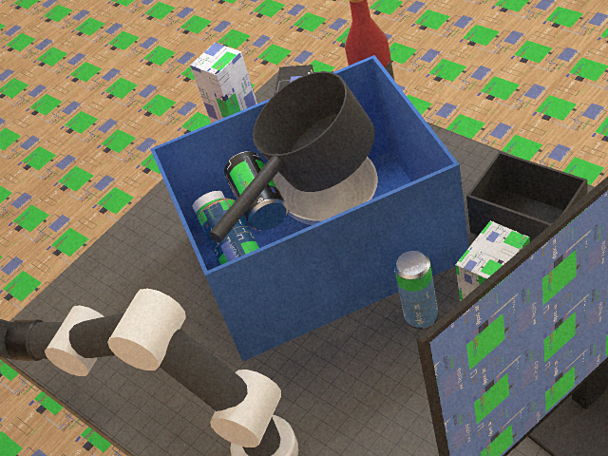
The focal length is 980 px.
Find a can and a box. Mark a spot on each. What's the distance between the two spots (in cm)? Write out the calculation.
Can: at (266, 201), depth ≈ 148.8 cm
Box: at (223, 82), depth ≈ 172.2 cm
Gap across the image ≈ 23.3 cm
Depth gap = 172.2 - 148.8 = 23.4 cm
Total distance = √(gap across the image² + depth gap²) = √(23.3² + 23.4²) = 33.0 cm
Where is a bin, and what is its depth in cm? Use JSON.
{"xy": [522, 196], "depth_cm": 164.0}
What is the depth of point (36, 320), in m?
1.475
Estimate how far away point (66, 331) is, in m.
1.425
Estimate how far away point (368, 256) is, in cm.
147.8
